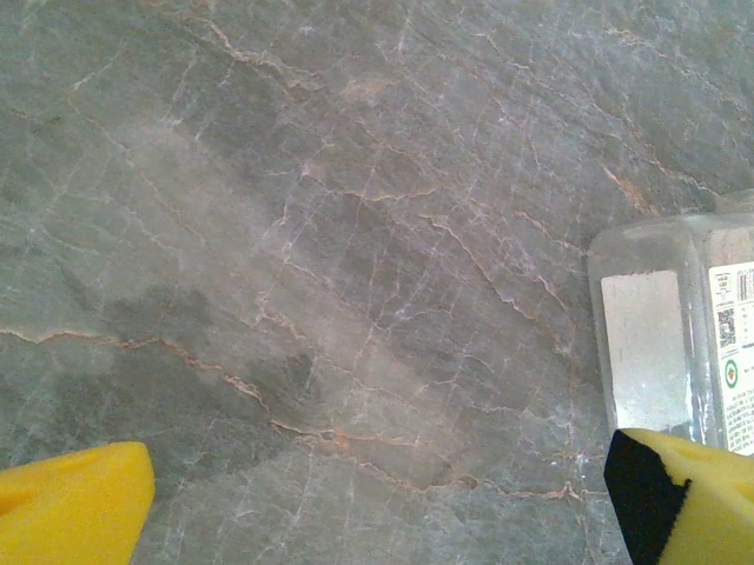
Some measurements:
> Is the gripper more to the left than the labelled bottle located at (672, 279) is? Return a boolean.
True
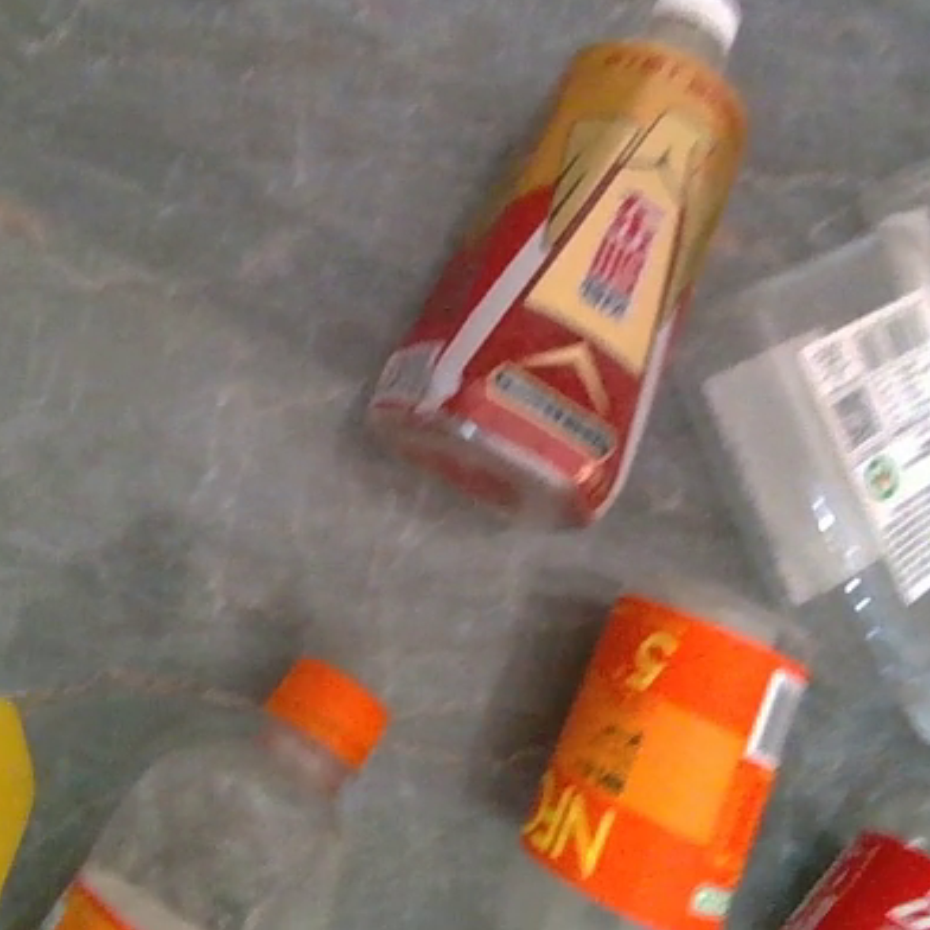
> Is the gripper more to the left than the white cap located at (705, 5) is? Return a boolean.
True
